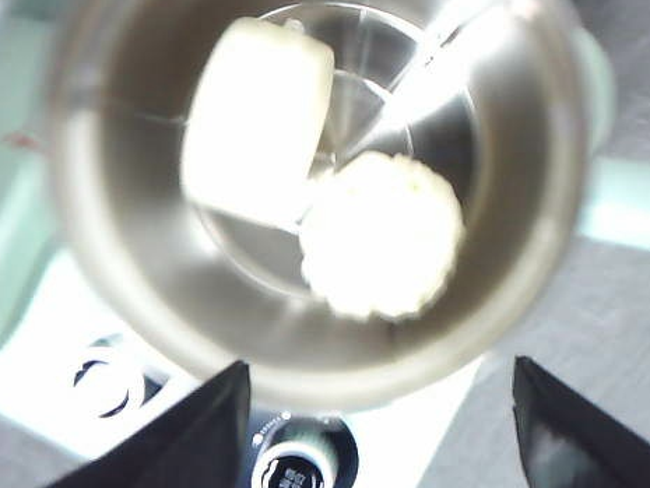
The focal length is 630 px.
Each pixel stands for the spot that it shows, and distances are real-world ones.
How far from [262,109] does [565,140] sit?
0.284 feet

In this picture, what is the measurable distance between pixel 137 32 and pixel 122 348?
13.0 centimetres

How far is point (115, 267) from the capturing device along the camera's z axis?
0.621 feet

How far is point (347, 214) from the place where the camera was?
197 mm

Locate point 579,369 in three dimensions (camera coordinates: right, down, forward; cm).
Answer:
(13.0, 6.5, 31.5)

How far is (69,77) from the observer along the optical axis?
0.582 feet

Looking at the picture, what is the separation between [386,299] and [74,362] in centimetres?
13.7

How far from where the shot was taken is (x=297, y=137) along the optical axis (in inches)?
7.48

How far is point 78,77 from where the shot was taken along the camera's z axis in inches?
7.04

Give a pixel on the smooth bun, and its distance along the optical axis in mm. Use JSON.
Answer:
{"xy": [255, 120], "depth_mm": 188}

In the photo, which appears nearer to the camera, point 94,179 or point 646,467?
point 646,467

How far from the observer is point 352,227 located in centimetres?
19.6

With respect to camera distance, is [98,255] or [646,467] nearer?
[646,467]

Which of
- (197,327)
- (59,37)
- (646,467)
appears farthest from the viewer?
(197,327)

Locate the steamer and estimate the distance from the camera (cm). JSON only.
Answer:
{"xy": [508, 285], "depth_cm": 17.7}

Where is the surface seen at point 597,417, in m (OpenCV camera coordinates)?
(0.041, 0.026, 0.093)

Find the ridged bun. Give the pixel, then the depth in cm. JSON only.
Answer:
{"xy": [382, 235], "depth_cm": 19.5}

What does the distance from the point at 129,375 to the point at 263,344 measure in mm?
89

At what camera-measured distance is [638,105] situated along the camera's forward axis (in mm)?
300

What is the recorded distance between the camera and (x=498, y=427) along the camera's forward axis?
32.3cm
